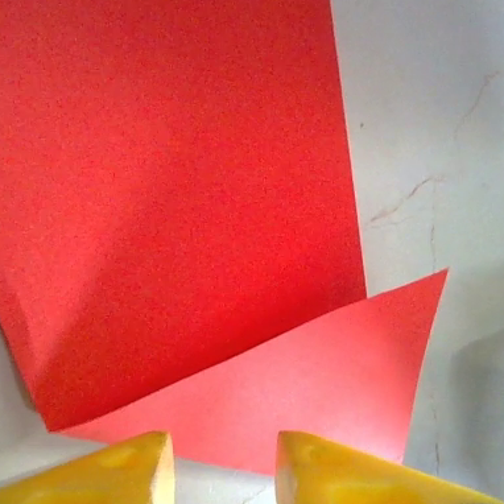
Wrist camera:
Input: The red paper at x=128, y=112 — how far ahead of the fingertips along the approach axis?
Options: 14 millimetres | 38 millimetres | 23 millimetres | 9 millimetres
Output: 38 millimetres
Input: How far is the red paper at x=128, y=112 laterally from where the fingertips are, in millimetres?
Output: left 19 millimetres
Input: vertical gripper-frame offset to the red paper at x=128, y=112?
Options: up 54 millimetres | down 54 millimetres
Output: up 54 millimetres
